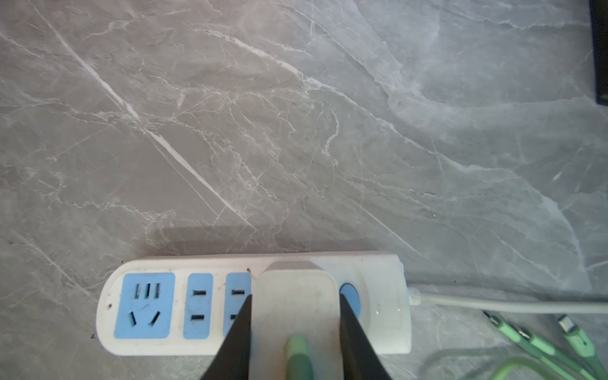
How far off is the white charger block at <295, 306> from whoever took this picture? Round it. 7 centimeters
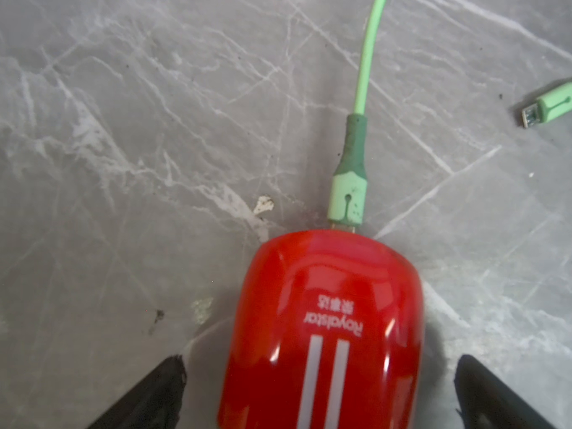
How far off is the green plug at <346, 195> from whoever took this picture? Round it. 10 centimeters
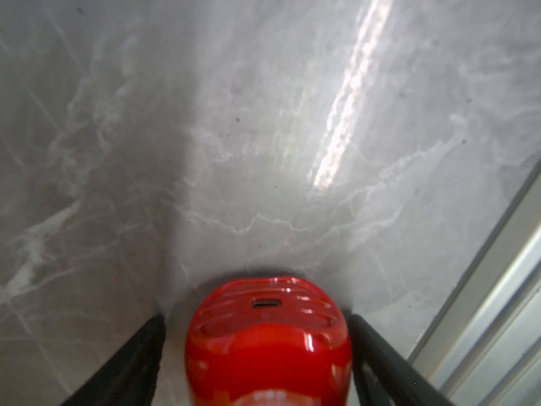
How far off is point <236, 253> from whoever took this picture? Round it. 8 centimeters
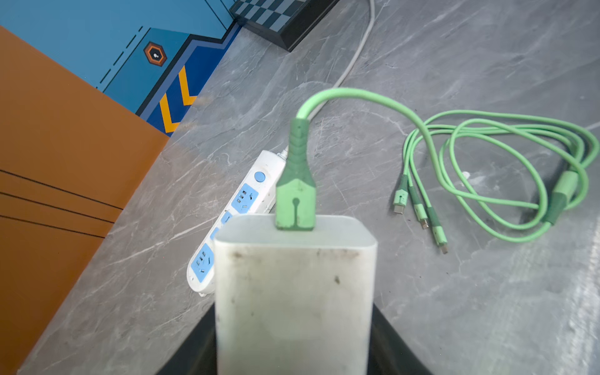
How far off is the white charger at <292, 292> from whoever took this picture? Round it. 6 centimeters
